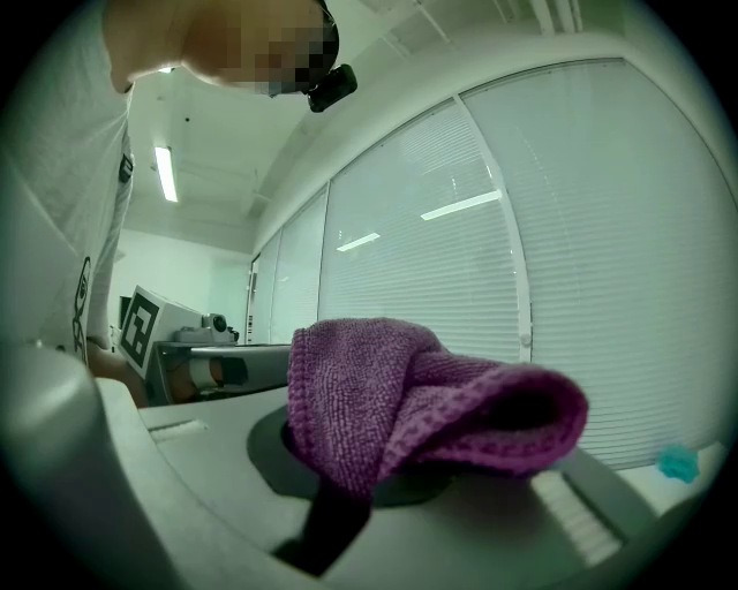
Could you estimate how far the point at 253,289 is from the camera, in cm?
350.1 centimetres
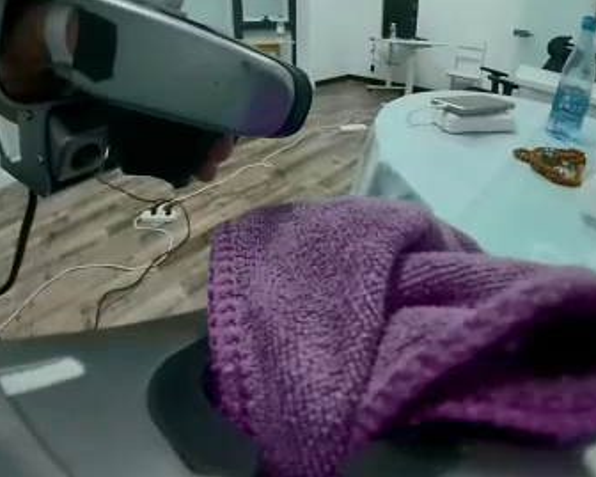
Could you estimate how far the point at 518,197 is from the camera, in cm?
23.1 centimetres
